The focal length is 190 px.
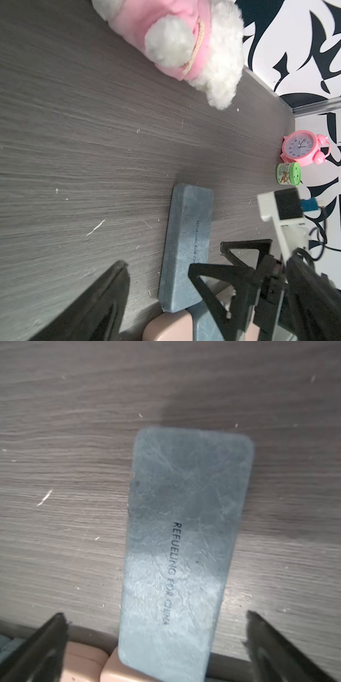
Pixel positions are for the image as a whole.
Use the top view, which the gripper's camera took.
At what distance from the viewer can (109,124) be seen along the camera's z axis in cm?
25.0

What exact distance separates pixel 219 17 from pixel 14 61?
0.23m

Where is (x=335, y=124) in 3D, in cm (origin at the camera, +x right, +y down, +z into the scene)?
(61.4, -16.2, 61.2)

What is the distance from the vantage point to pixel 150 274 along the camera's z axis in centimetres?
28.2

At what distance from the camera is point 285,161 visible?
1.870 feet

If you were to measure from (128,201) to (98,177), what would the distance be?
0.05m

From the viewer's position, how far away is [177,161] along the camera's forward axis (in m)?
0.31

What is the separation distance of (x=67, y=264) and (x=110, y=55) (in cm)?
23.0

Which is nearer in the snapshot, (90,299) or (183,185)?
(90,299)

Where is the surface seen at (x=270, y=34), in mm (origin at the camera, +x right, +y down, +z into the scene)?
(234, -303, 408)

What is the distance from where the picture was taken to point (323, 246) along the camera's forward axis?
59.7 cm

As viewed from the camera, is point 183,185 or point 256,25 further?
point 256,25

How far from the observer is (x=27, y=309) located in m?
0.20

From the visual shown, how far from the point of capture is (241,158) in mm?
431

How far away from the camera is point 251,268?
17.8cm

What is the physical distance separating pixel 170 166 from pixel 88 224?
130 mm
